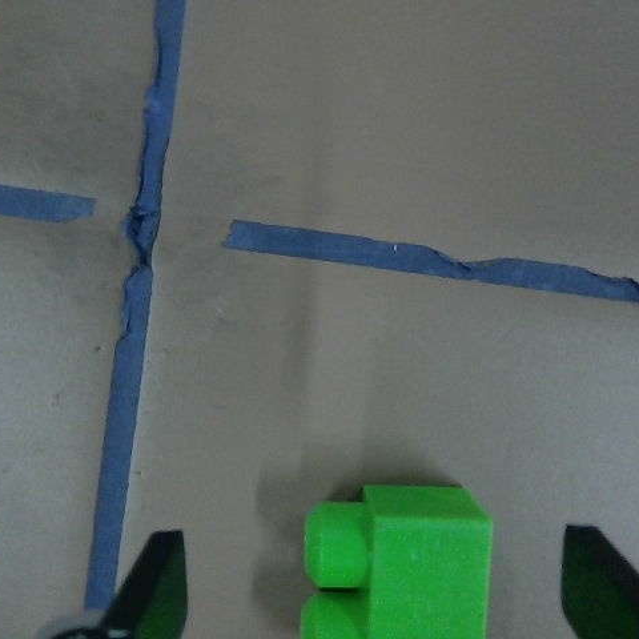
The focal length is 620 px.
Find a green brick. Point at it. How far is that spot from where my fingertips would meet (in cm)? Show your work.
Where the fingertips would meet: at (370, 542), depth ≈ 16.0 cm
Green brick: at (397, 559), depth ≈ 18.9 cm
Forward = object depth − fingertip depth = 18.9 − 16.0 = 2.9 cm
Right of the fingertips ≈ 1.0 cm
Down from the fingertips ≈ 1.6 cm
Distance = √(forward² + right² + down²) = √(2.9² + 1.0² + 1.6²) = 3.5 cm
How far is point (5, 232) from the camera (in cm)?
21.1
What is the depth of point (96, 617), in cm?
22.1
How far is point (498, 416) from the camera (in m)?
0.224
